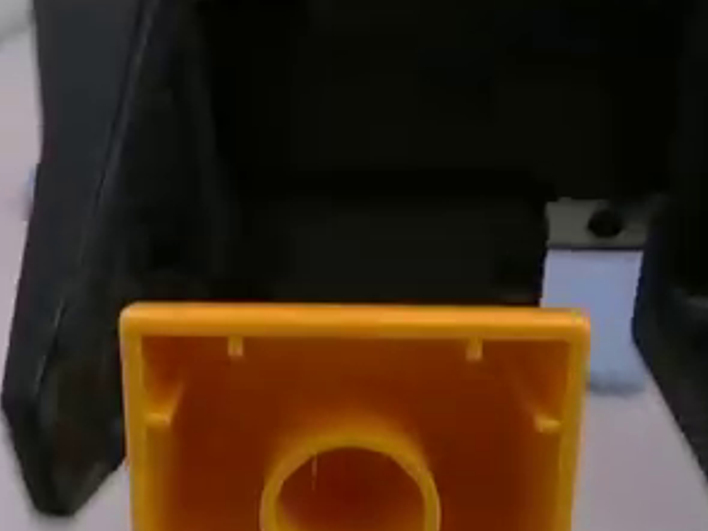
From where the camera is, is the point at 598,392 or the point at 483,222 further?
the point at 598,392

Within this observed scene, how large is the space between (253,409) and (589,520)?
38.3 cm

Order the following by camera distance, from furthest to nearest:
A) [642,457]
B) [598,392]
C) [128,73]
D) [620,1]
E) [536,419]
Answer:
[598,392], [642,457], [620,1], [128,73], [536,419]

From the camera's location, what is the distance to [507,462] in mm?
73

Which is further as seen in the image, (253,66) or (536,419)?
(253,66)

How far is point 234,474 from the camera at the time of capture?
73mm

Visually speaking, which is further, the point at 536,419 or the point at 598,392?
the point at 598,392

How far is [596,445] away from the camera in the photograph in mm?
472

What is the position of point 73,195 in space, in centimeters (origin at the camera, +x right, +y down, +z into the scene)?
(-2.6, -0.6, 8.6)

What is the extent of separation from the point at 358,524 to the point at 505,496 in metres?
0.012

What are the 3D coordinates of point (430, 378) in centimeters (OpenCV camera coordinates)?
(0.6, 0.8, 7.0)

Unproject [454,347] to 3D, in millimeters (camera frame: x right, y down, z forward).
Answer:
(7, 6, 69)

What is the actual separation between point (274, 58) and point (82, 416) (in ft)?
0.229

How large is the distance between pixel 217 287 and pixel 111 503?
0.849 feet

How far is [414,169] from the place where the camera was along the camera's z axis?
142mm

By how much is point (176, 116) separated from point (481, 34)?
46 mm

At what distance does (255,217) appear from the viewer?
147mm

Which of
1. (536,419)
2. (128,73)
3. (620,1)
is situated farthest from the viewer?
(620,1)

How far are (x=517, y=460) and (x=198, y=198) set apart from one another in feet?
0.228

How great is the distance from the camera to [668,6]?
0.415ft

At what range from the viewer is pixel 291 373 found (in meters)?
0.070

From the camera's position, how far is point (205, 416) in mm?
71

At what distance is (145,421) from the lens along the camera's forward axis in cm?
6.5
